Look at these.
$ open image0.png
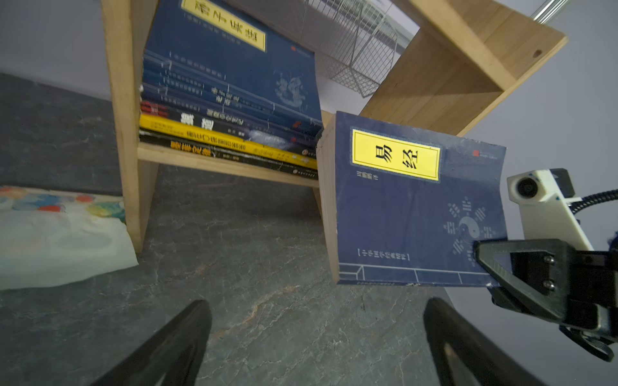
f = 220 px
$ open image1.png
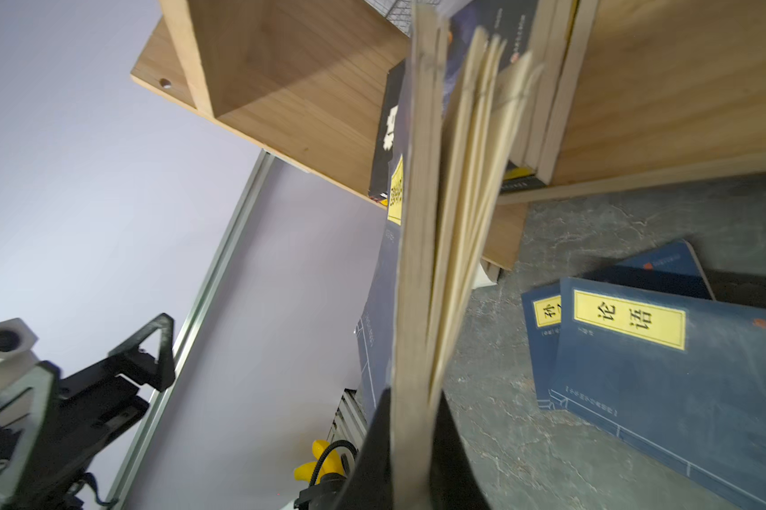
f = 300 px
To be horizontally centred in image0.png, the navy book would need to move right.
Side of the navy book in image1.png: right.
